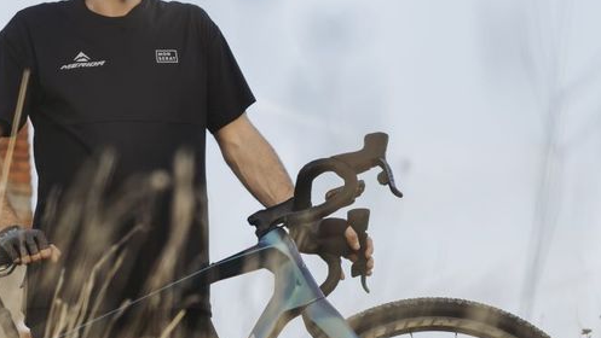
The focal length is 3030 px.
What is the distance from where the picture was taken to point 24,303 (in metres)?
6.94

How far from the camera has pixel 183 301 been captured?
21.9 ft

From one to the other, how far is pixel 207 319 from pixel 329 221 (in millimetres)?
435

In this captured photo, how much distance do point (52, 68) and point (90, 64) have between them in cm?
9

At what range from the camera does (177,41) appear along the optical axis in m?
7.34

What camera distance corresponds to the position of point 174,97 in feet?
23.6

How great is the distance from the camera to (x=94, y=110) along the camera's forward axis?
23.2 feet

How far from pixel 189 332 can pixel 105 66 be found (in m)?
0.71

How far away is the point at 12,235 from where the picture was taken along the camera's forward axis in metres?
6.32

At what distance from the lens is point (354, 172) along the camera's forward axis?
21.2 feet

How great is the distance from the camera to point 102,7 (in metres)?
7.35

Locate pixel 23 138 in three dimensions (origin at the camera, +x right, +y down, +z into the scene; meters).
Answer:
(-1.59, -0.18, 17.45)

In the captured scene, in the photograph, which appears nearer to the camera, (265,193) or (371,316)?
(371,316)

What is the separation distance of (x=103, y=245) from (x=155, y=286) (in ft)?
0.56

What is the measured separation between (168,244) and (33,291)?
0.38 meters

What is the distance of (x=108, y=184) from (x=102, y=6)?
559 millimetres

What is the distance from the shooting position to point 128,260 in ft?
22.9

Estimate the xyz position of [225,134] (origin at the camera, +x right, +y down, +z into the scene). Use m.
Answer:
(-0.18, -0.08, 7.47)

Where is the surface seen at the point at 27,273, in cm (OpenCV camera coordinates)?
(-61, 23, 672)
